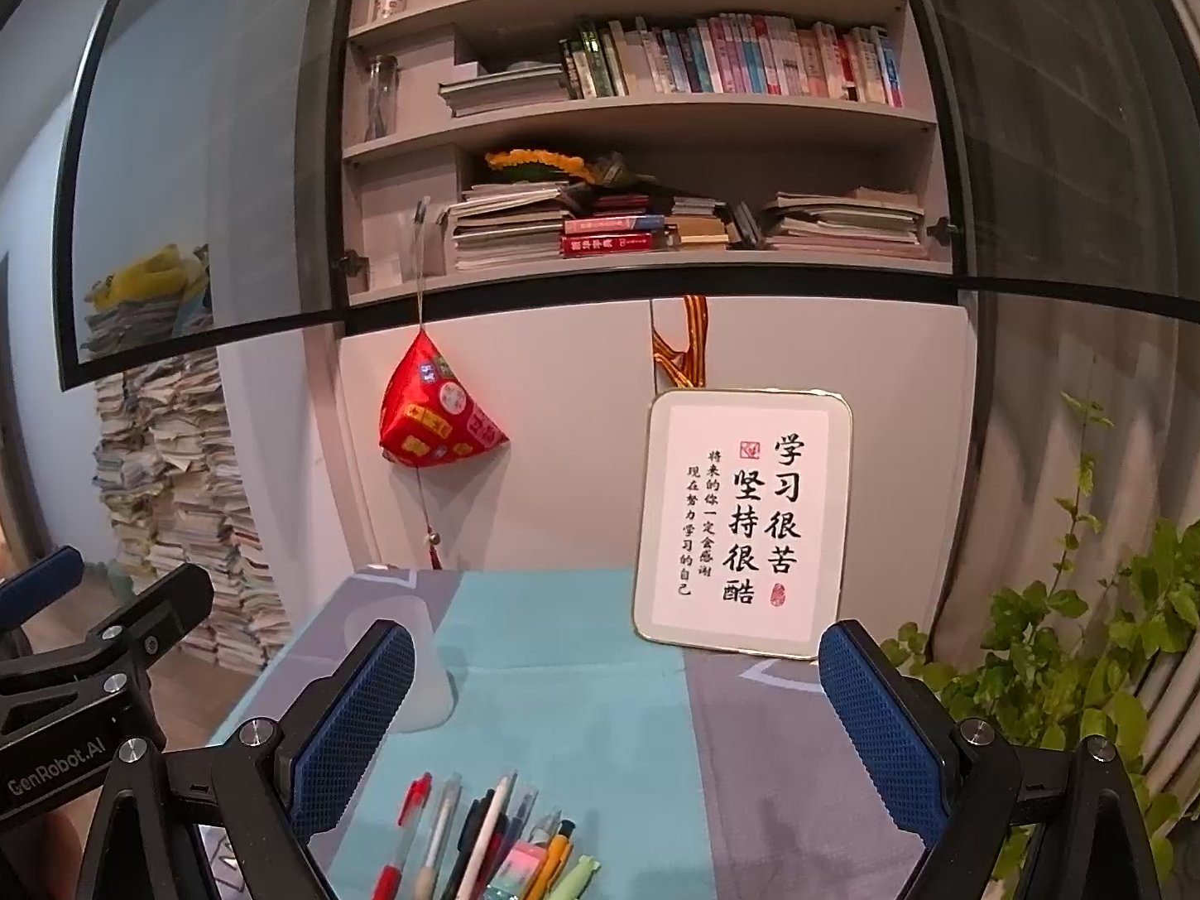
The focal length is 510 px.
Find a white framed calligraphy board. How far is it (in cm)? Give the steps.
Location: (744, 512)
Edges: (732, 650), (755, 391)
Apparent span = √((755 - 732)² + (650 - 391)²) = 260 px
True span ≈ 24.0 cm
Depth = focal length × true span / apparent span = 510 × 24.0 / 260 = 47.1 cm
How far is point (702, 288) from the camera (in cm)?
70.5
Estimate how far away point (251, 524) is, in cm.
91.6
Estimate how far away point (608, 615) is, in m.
0.518
